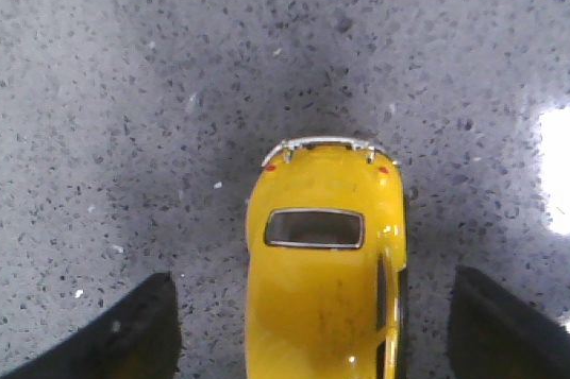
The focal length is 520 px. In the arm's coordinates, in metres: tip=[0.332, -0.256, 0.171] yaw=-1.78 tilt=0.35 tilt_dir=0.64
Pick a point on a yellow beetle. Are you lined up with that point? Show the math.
Yellow beetle: at (325, 211)
Going straight down, the gripper lands at: (320, 312)
Error right in the picture ~ -0.001 m
Error up in the picture ~ 0.024 m
Picture right, in the arm's axes = (cos(yaw), sin(yaw)) = (cos(-1.78), sin(-1.78)) = (-0.208, -0.978)
Picture up, in the arm's axes = (-sin(yaw), cos(yaw)) = (0.978, -0.208)
Move = error right * picture right + error up * picture up = -0.001 * (-0.208, -0.978) + 0.024 * (0.978, -0.208) = (0.024, -0.004) m
New position = tip + move = (0.332, -0.256) + (0.024, -0.004) = (0.356, -0.260) m
Length of the move = sqrt(0.024**2 + (-0.004)**2) = 0.024 m
Lined up (within 0.02 m)? 0.024 >= 0.02, so no
